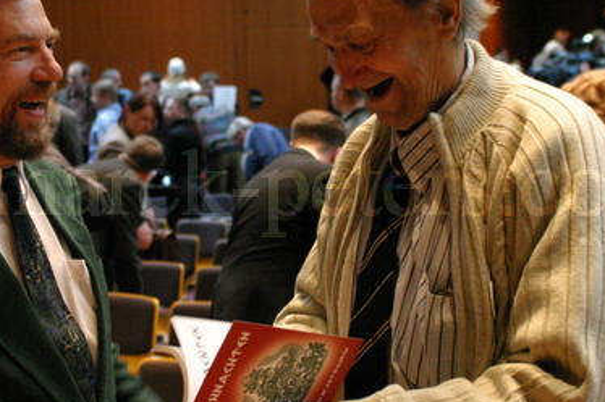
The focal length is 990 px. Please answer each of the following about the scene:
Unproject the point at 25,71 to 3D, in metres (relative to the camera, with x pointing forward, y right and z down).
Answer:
(1.77, -0.50, -0.24)

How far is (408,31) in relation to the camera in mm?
1639

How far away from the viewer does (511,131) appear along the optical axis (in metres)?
1.60

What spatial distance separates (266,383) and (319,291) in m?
0.38

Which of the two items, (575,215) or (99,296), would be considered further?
(99,296)

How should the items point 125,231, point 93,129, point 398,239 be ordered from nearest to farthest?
point 398,239 → point 125,231 → point 93,129

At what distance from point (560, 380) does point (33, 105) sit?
102cm

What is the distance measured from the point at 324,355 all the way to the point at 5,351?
20.7 inches

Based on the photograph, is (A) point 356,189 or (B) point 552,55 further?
(B) point 552,55

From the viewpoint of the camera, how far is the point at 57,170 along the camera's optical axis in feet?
6.94

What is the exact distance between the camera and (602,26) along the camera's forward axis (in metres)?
17.2

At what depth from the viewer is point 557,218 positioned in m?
1.49

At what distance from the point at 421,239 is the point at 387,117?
0.71ft

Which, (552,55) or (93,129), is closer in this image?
(93,129)

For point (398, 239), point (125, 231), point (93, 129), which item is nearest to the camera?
point (398, 239)

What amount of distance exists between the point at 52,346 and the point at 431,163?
718 mm

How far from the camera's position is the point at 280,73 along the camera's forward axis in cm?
1454

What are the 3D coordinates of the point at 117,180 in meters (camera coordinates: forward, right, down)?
(5.42, -1.02, -0.12)

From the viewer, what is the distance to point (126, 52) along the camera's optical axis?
14199 mm

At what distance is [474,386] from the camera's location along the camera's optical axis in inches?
59.3

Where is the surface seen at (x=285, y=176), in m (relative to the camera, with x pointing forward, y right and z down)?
(3.87, -0.07, -0.09)

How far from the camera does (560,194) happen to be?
4.98ft

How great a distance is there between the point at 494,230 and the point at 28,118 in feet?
2.75
